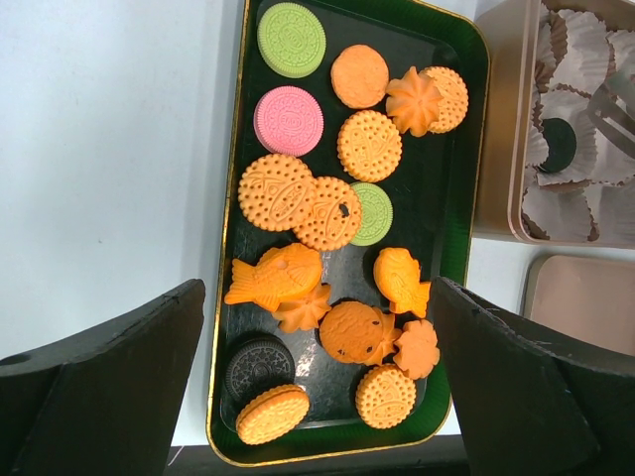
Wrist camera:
Operator: Of the left or right border of the picture, which does the tray @ (431, 187) sit away from?
Robot: left
Operator: Turned upside down by a half turn, would the image show the tray @ (431, 187) in its left half?
Robot: yes
